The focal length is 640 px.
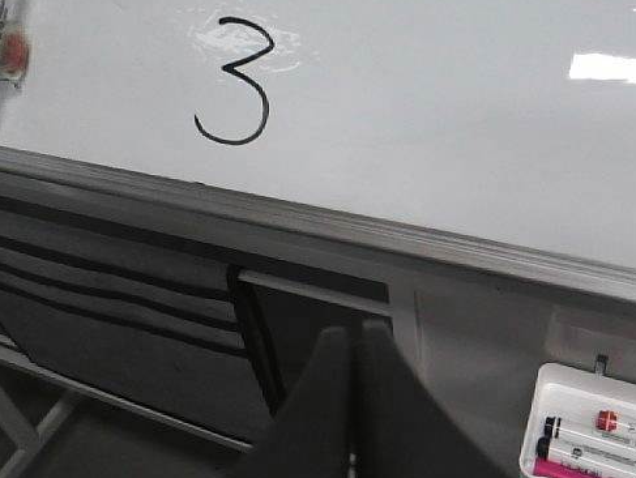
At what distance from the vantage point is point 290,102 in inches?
15.40

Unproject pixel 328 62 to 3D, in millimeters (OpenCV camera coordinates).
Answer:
(6, -105, 374)

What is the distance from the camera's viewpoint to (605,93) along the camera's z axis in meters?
0.311

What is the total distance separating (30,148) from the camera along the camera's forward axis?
495 millimetres

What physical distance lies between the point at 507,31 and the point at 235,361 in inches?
16.02

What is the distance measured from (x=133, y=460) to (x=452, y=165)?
1081mm

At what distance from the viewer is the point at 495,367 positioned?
1.572 feet

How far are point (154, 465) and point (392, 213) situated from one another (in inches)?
40.00

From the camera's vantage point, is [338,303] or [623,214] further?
[338,303]

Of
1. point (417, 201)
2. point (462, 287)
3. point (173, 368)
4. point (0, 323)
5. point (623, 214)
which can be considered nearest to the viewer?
point (623, 214)

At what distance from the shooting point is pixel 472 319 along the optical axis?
0.449m

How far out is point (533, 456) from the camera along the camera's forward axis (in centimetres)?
41.8

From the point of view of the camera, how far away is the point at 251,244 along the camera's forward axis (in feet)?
1.545

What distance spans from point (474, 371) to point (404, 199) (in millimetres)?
186

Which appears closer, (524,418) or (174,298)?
(524,418)

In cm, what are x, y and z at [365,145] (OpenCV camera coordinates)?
(2.8, -5.5, 37.5)

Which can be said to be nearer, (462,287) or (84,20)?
(462,287)

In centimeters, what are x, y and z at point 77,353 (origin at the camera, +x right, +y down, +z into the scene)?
(-27.8, 13.1, 77.6)

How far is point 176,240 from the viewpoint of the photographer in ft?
1.761

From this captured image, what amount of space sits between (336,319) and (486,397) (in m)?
0.134

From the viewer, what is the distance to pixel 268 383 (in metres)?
0.631

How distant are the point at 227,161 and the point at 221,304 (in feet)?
0.589

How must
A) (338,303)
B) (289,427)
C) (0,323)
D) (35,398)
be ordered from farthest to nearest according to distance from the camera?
1. (35,398)
2. (0,323)
3. (338,303)
4. (289,427)
